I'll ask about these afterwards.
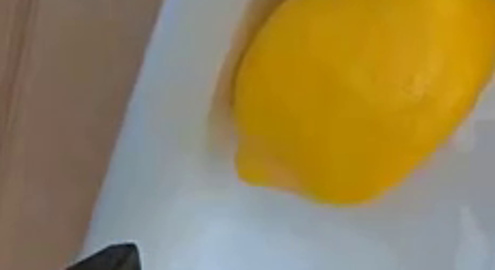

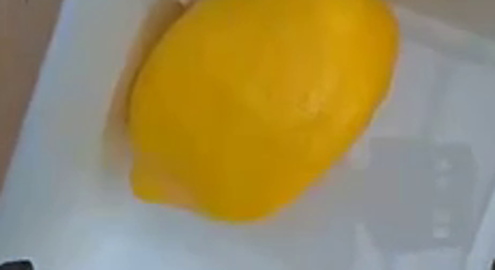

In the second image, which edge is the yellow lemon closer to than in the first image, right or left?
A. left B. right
A. left
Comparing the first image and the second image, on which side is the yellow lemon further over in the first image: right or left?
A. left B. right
B. right
